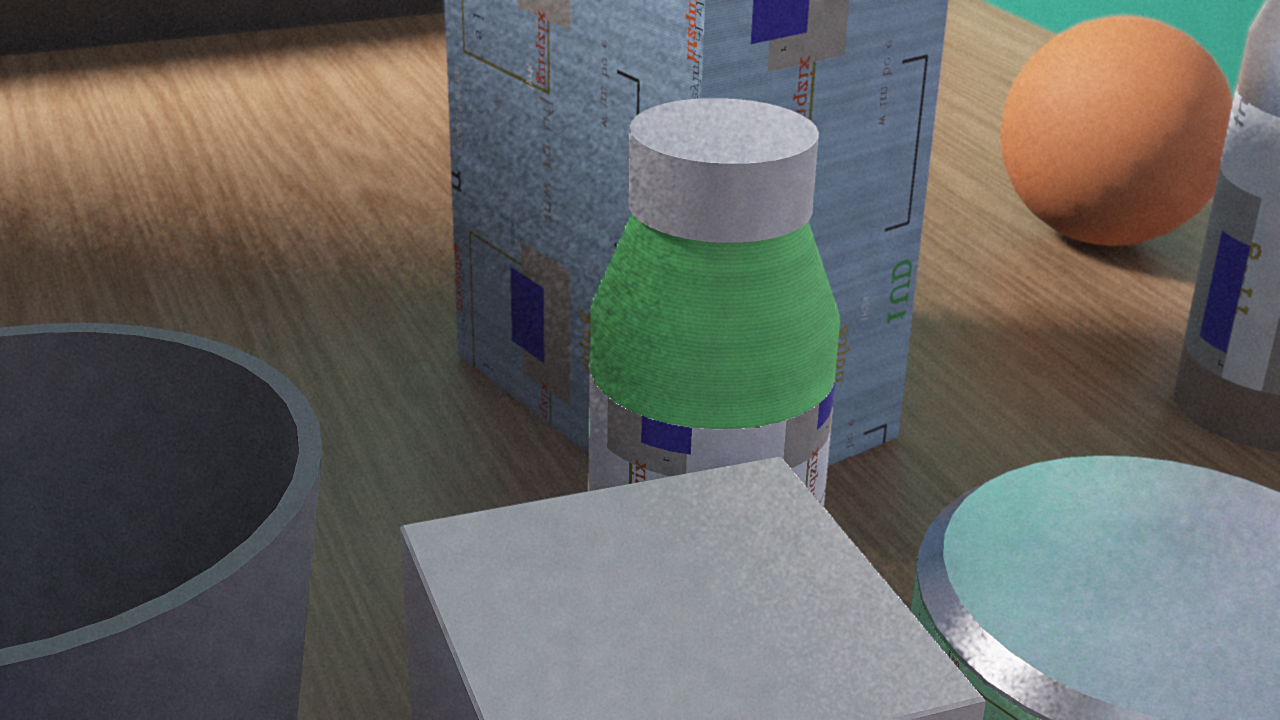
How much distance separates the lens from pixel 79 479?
0.800 ft

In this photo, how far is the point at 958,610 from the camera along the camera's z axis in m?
0.259

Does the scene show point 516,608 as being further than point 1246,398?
No

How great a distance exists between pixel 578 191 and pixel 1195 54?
0.206 metres

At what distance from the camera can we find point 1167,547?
0.275 m

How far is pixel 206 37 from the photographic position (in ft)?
2.099

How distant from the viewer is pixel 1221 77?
44.7 centimetres

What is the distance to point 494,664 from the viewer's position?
20.3 centimetres

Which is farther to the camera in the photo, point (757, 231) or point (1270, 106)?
point (1270, 106)

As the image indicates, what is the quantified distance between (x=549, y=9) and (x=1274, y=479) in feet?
0.640

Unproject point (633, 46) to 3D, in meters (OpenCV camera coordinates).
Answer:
(-0.001, -0.061, 0.306)

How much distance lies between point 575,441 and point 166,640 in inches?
7.53

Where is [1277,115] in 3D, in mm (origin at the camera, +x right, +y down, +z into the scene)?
(138, -53, 343)

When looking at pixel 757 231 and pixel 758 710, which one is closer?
pixel 758 710

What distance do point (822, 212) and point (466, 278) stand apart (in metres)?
0.103

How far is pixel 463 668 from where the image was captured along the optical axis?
7.95 inches

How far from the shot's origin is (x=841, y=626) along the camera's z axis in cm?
21.1

